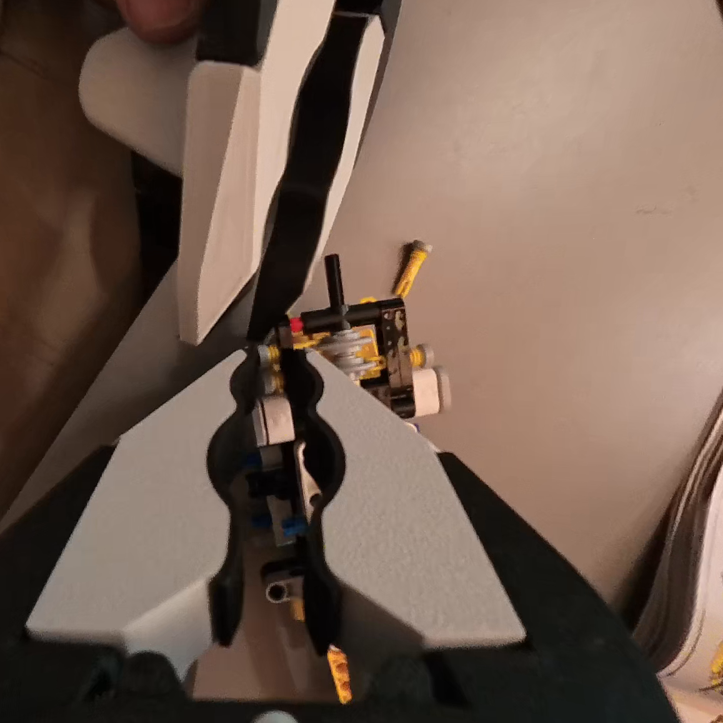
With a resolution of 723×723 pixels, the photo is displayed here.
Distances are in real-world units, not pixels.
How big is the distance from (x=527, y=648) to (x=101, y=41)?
6.00 inches

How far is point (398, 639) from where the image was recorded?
65mm

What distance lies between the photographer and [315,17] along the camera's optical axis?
11.8cm

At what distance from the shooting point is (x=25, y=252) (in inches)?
7.17

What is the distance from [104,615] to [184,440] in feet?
0.122

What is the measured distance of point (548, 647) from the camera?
0.213 feet

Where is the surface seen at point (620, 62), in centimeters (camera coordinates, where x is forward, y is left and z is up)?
(24.2, -10.3, 12.3)

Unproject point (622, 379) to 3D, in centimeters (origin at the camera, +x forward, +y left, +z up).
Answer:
(25.9, -11.7, -1.1)

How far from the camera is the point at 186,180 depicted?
0.111m

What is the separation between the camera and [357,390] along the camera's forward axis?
0.113 metres

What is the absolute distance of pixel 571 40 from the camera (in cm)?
23.2

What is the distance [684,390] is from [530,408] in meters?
0.086

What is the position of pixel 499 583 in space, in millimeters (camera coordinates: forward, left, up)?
(72, -18, -31)

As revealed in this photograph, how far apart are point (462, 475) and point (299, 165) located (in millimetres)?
107

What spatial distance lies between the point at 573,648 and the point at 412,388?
105 mm

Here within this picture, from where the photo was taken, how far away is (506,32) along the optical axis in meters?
0.221

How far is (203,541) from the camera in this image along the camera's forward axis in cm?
7.1
